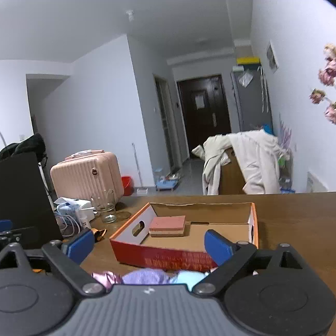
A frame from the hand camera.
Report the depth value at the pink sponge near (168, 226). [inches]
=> Approx. 21.2 in
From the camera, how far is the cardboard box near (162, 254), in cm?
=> Approx. 38.4 cm
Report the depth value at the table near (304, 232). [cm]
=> Approx. 38.7 cm
